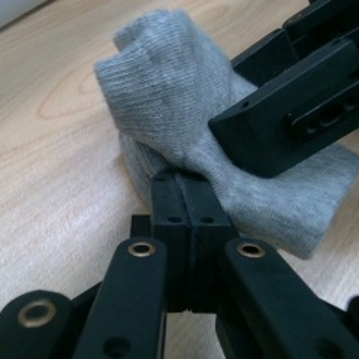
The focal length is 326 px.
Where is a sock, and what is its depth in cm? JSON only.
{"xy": [165, 96], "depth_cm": 8.5}
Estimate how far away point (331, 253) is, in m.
0.11
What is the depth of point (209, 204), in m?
0.08
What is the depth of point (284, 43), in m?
0.10
